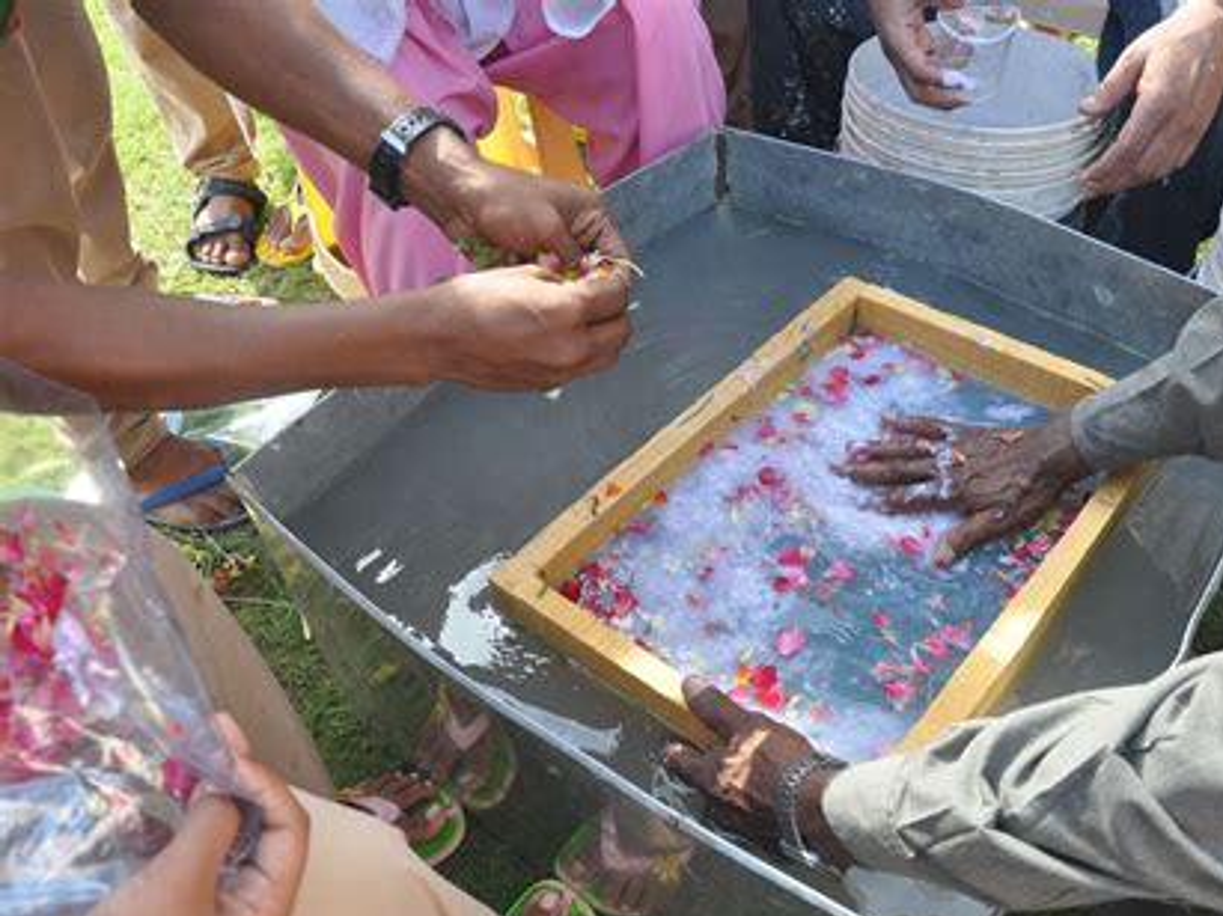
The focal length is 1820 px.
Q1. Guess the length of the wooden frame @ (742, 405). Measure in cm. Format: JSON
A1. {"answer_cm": 49}

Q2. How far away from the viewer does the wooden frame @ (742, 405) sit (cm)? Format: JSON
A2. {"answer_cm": 148}

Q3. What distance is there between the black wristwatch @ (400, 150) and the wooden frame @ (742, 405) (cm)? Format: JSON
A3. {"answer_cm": 34}

